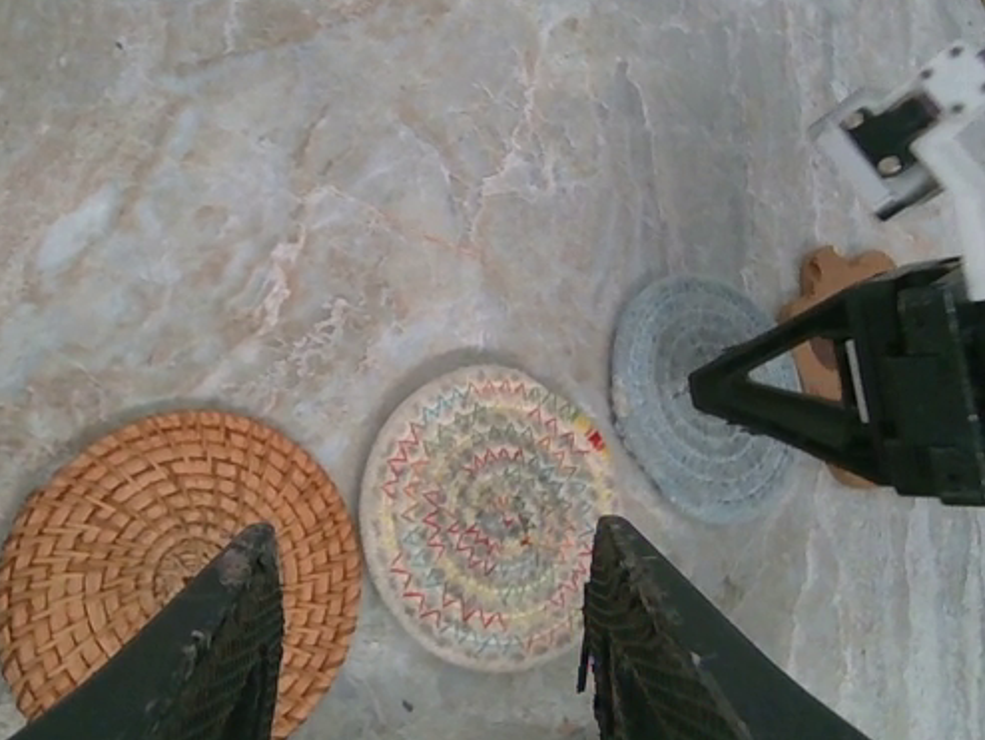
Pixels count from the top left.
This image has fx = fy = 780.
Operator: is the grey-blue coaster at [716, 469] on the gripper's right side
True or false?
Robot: true
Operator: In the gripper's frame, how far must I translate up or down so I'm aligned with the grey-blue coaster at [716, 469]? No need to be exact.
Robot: 0.14 m down
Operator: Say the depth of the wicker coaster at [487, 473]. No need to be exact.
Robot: 0.28 m
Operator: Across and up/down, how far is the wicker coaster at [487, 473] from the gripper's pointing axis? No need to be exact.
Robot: 0.02 m right, 0.12 m down
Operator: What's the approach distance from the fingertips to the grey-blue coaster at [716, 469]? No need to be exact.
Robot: 0.19 m
